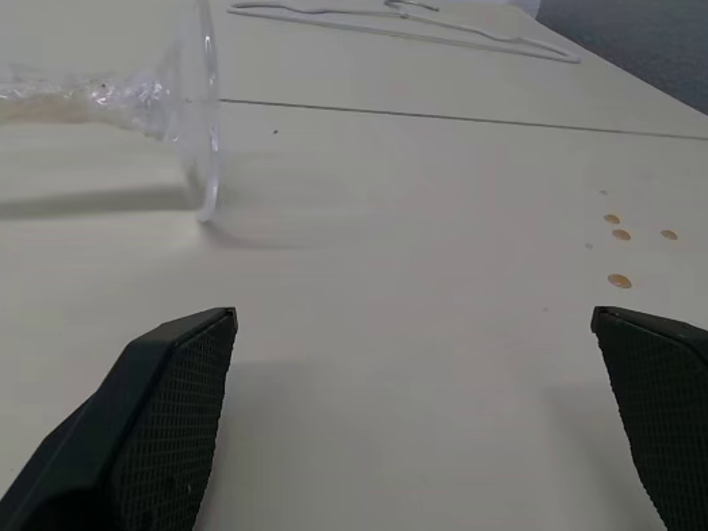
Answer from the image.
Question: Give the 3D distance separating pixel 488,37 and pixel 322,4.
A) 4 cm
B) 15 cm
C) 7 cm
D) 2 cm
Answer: B

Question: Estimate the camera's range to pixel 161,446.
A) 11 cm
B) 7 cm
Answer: B

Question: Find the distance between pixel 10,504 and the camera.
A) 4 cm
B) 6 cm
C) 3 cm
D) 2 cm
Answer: B

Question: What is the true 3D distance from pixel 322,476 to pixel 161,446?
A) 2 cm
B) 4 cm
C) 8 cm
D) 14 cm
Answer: B

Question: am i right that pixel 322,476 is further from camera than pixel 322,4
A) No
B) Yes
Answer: A

